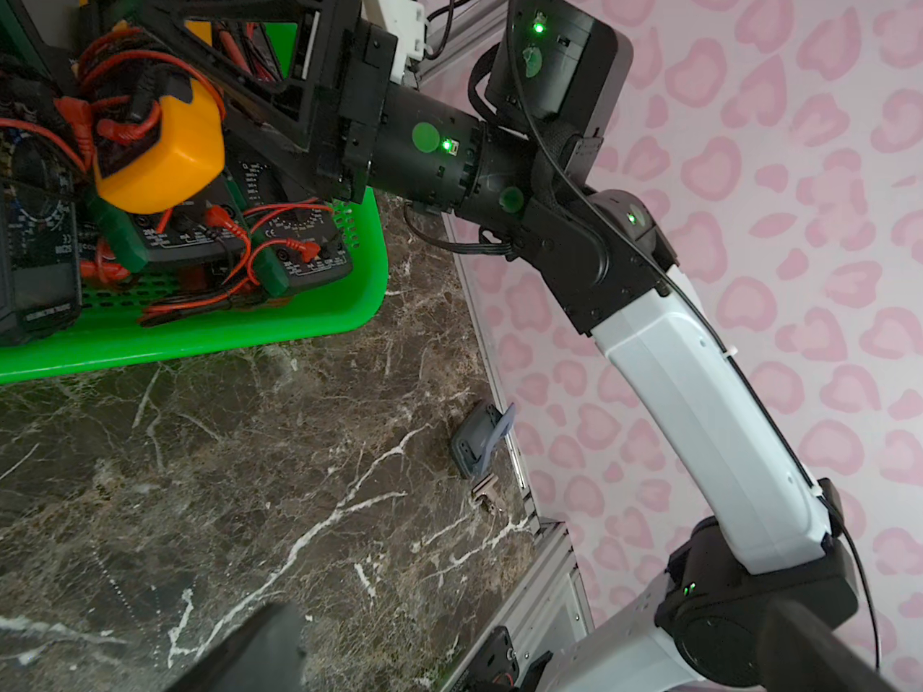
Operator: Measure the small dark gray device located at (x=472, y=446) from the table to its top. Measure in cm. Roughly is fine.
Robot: 5 centimetres
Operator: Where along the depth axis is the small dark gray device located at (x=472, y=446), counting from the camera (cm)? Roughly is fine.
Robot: 63 centimetres
